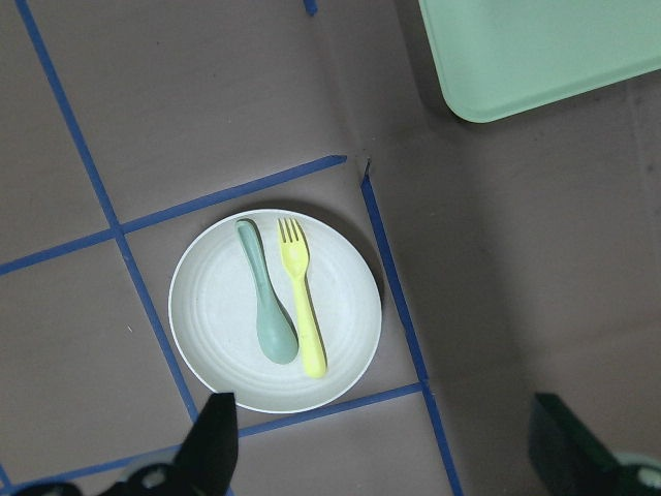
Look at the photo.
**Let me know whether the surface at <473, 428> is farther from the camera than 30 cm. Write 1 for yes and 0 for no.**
1

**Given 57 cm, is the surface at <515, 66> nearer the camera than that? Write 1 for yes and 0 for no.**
1

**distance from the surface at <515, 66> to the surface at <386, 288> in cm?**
About 22.8 cm.

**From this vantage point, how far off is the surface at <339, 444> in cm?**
About 51.0 cm.

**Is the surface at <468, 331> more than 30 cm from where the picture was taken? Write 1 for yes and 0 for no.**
1

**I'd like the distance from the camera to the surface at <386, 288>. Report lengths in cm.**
About 46.8 cm.

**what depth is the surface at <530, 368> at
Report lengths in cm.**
About 47.7 cm.

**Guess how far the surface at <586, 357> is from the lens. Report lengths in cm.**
About 47.1 cm.

